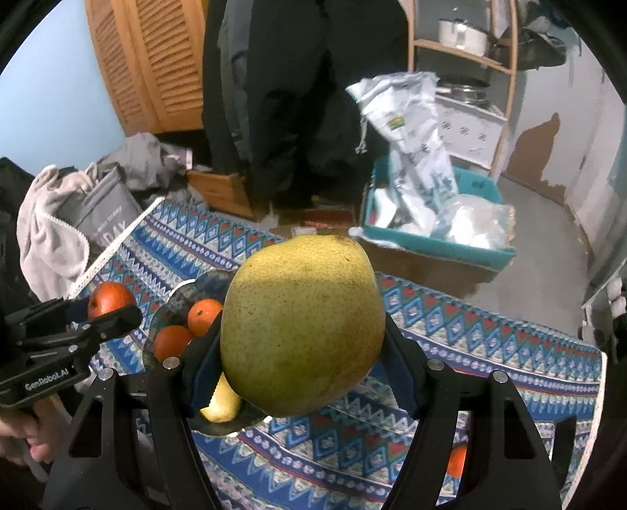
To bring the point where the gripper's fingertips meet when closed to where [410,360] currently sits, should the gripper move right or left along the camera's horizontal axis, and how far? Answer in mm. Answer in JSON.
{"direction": "right", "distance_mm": 38}

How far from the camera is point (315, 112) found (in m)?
0.490

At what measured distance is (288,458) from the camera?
0.648 ft

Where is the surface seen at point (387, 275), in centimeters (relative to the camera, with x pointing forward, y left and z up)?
(33.5, -12.2, -3.2)

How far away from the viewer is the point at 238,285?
3.73 inches

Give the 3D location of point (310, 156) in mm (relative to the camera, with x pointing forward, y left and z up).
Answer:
(598, -19, 255)

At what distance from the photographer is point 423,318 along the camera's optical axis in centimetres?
29.8

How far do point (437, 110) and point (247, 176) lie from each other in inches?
25.57

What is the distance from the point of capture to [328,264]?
0.093 metres

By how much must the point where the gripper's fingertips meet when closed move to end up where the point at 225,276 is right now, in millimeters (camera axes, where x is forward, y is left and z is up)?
(256, 129, -1)

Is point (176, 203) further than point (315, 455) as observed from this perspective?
Yes

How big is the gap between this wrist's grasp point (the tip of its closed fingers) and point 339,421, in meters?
0.190

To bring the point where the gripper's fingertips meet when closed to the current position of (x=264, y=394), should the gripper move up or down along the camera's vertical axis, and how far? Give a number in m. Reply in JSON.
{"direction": "down", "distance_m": 0.017}

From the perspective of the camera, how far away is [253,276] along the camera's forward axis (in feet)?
0.305

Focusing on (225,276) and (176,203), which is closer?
(225,276)

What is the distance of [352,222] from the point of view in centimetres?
72.1

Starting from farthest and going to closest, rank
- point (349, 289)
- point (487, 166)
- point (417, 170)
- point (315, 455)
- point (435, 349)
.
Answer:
1. point (487, 166)
2. point (417, 170)
3. point (435, 349)
4. point (315, 455)
5. point (349, 289)

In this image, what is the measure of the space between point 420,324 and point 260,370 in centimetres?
28.4

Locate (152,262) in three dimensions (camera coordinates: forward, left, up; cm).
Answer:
(43.9, 31.8, -1.9)

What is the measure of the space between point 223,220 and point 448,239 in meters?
0.454

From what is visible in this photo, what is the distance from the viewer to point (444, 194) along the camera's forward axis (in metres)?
0.454

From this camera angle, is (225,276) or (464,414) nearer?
(464,414)

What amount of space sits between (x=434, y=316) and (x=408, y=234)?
0.181 metres

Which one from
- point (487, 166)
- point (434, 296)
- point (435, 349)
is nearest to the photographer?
point (435, 349)

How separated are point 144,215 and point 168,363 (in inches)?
22.43

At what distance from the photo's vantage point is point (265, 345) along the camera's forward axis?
0.080 m

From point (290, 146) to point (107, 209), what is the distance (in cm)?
53.6
